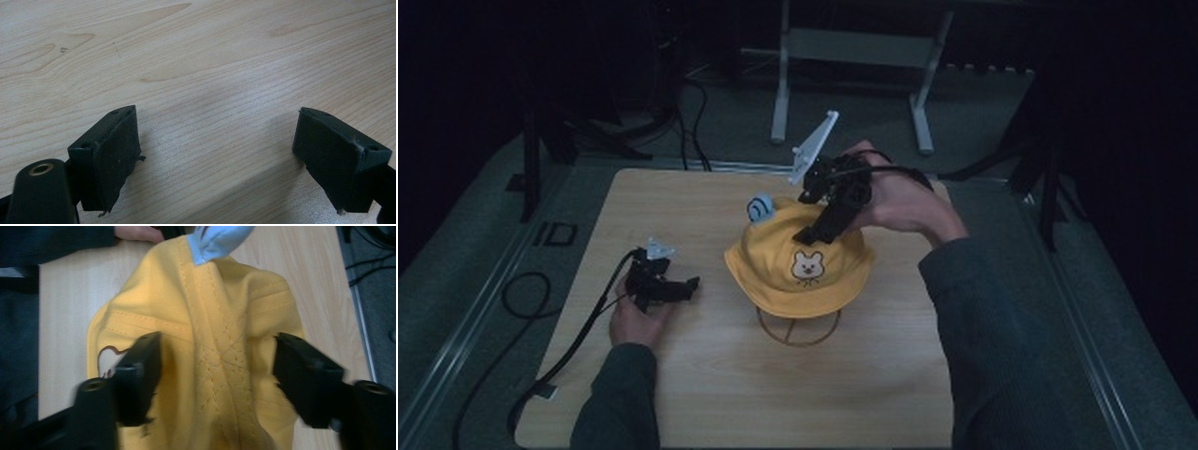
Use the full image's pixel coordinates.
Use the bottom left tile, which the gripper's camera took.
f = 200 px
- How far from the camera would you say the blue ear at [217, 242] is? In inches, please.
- Around 4.0 in.
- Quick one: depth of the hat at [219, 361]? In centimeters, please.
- The depth is 8.7 cm.
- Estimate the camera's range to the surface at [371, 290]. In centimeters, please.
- The camera is 116.8 cm from the surface at [371, 290].
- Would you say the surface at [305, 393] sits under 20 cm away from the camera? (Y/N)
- Y
